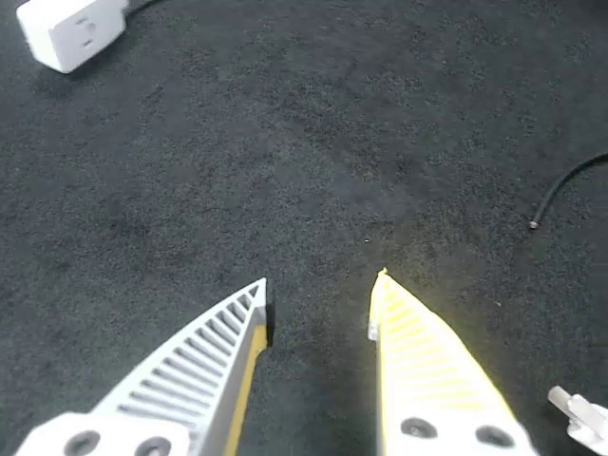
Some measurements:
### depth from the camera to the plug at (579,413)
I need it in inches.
Approximately 5.8 inches.

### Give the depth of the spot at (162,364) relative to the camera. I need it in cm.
Approximately 9.3 centimetres.

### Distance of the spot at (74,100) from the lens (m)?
Approximately 0.215 metres.

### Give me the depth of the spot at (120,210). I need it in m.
Approximately 0.187 metres.

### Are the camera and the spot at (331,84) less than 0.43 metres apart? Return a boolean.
True

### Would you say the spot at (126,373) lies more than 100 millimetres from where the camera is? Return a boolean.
True

